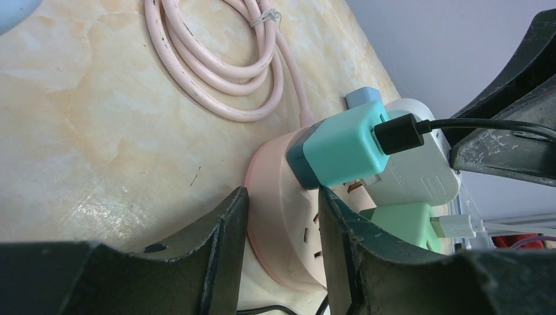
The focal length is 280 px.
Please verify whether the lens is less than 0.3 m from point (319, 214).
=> Yep.
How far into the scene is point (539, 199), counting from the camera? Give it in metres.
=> Looks like 0.629 m.
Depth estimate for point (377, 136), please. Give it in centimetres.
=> Depth: 12.9 cm.
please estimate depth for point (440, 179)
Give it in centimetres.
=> 15.5 cm from the camera.
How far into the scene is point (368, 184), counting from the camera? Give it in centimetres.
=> Roughly 17.4 cm.
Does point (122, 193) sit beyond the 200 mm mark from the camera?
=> Nope.
